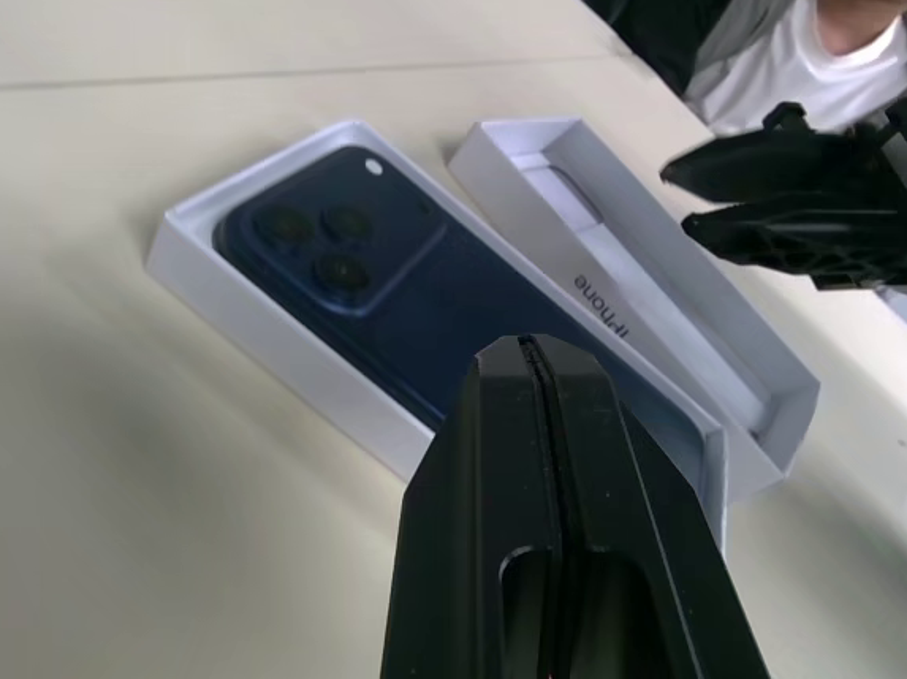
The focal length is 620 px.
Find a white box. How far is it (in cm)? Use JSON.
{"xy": [573, 184], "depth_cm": 34.1}
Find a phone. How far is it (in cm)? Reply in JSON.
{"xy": [345, 242], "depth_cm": 17.5}
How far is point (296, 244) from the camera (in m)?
0.164
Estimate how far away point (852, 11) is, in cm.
84.6
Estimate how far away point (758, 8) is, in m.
0.856
